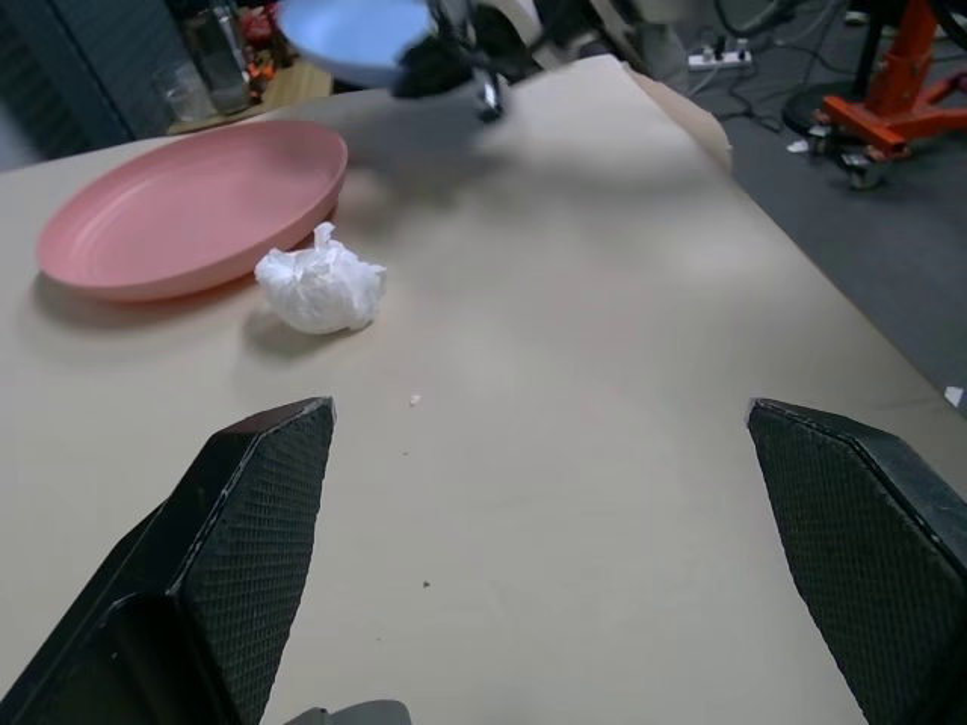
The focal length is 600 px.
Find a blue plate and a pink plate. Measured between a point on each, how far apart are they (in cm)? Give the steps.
Blue plate: pixel (310, 23), depth ≈ 43.6 cm
Pink plate: pixel (169, 212), depth ≈ 41.1 cm
Gap in the image plane ≈ 17.1 cm
Depth gap = 43.6 - 41.1 = 2.5 cm
Straight-line distance = sqrt(gap in the image plane^2 + depth gap^2) = sqrt(17.1^2 + 2.5^2) = 17.3 cm
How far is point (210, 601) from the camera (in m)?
0.061
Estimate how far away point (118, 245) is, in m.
0.386
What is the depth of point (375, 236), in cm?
35.4
